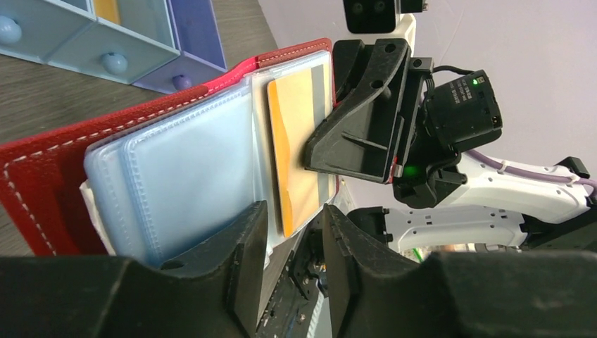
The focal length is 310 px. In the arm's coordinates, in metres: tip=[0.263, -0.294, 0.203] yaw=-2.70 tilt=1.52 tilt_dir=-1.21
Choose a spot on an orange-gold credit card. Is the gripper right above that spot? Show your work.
Orange-gold credit card: pixel (292, 127)
Spot straight below the gripper: (284, 208)
Gap right in the picture ≈ -0.019 m (measured in the arm's xy plane; from this camera angle, the point appears right of the landing spot)
Gap up in the picture ≈ 0.030 m
Picture right, in the arm's axes = (cos(yaw), sin(yaw)) = (cos(-2.70), sin(-2.70)) = (-0.904, -0.427)
Picture up, in the arm's axes = (-sin(yaw), cos(yaw)) = (0.427, -0.904)
Move = gap right * picture right + gap up * picture up = -0.019 * (-0.904, -0.427) + 0.030 * (0.427, -0.904) = (0.030, -0.019) m
Goal = tip + move = (0.263, -0.294) + (0.030, -0.019) = (0.293, -0.313) m
Length of the move = sqrt(0.030^2 + (-0.019)^2) = 0.036 m
Lined up (within 0.02 m)? 0.036 >= 0.02, so no
